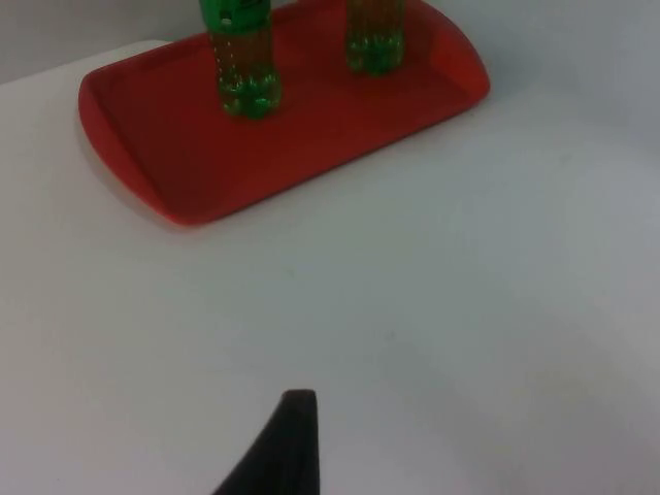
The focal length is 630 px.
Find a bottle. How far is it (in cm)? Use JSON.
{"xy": [237, 23], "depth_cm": 53.3}
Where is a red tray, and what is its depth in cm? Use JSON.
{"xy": [200, 164], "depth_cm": 57.2}
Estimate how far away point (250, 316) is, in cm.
47.0
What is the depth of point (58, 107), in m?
0.636
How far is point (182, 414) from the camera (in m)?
0.420
